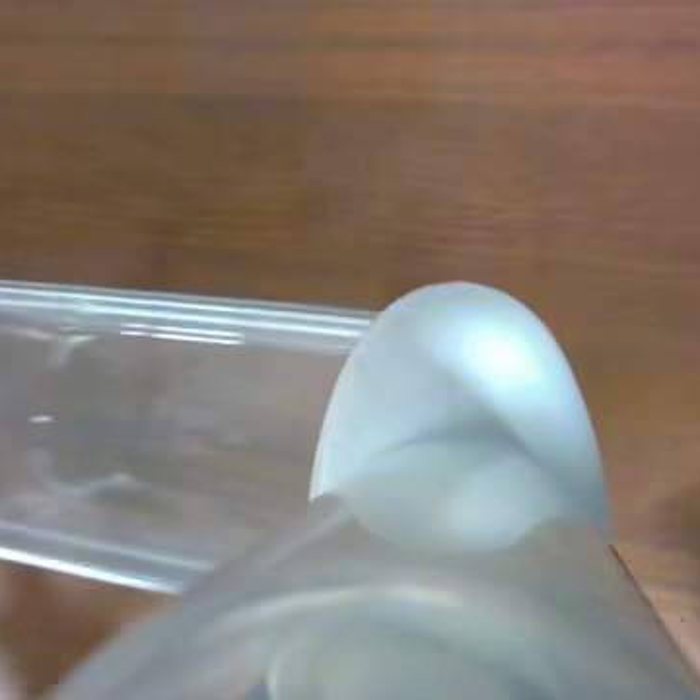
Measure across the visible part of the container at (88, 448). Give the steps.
Real span ≈ 18.4 cm
Edge pixels: (91, 577), (122, 291)
Span in the image = √((122 - 91)² + (577 - 291)²) = 288 px
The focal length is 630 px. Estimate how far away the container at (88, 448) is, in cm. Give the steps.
Depth = focal length · real span / span in the image = 630 · 18.4 / 288 = 40.2 cm
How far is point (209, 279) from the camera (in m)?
0.405
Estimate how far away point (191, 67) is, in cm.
43.1
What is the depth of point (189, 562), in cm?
38.4
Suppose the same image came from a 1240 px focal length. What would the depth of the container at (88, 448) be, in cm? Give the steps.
Depth = focal length · real span / span in the image = 1240 · 18.4 / 288 = 79.2 cm
